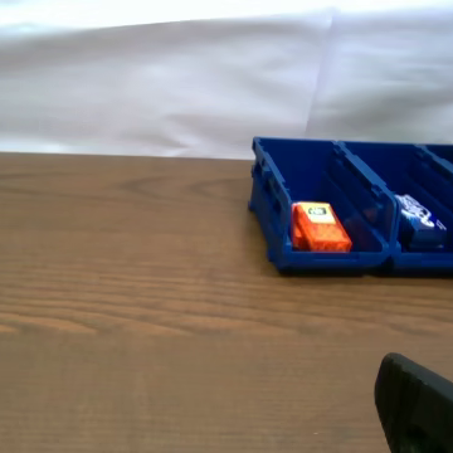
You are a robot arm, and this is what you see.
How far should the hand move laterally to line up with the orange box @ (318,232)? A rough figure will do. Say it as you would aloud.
right twelve centimetres

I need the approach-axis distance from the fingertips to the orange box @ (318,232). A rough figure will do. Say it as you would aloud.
twenty-seven centimetres

